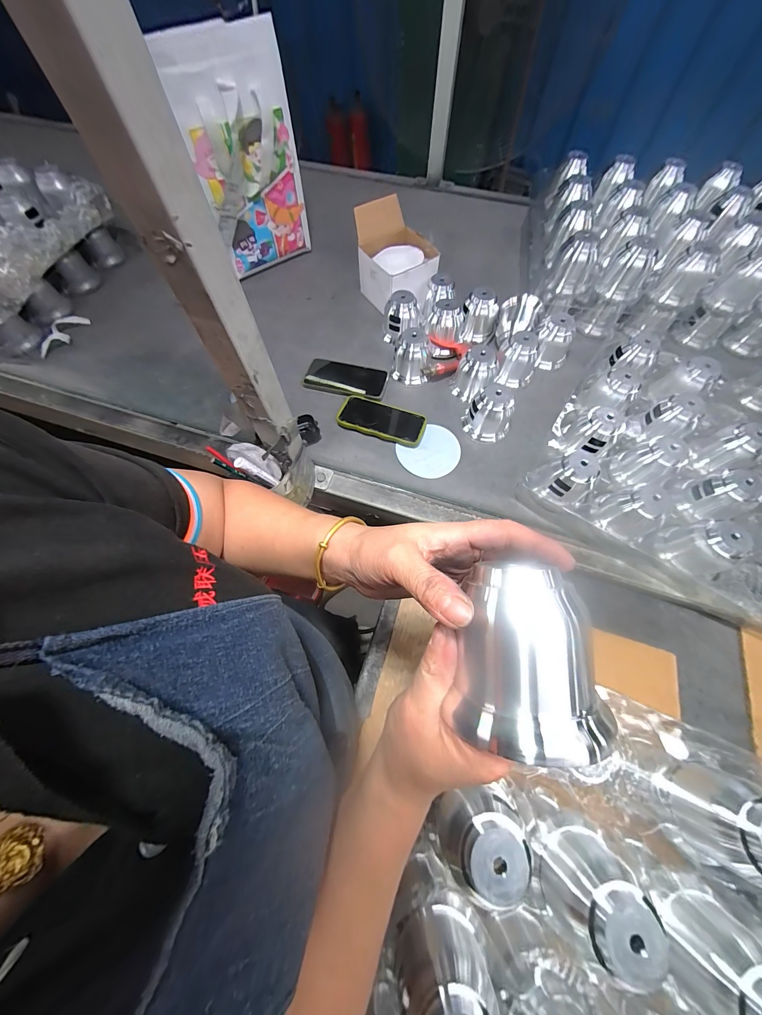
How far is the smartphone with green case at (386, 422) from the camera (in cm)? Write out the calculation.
Edge pixels: (339, 409), (423, 434)
Actual size parallel to the image plane ~ 16.6 cm
Size in the image = sqrt((423 - 339)**2 + (434 - 409)**2) = 88 px
Focal length ~ 320 px
Distance = focal length * actual size / size in the image = 320 * 16.6 / 88 = 60.4 cm
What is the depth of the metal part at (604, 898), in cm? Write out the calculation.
Edge pixels: (543, 838), (666, 977)
Actual size parallel to the image plane ~ 16.0 cm
Size in the image = sqrt((666 - 543)**2 + (977 - 838)**2) = 186 px
Distance = focal length * actual size / size in the image = 320 * 16.0 / 186 = 27.5 cm
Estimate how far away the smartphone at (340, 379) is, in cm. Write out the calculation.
Edge pixels: (307, 371), (385, 386)
Actual size parallel to the image plane ~ 16.3 cm
Size in the image = sqrt((385 - 307)**2 + (386 - 371)**2) = 79 px
Distance = focal length * actual size / size in the image = 320 * 16.3 / 79 = 66.0 cm
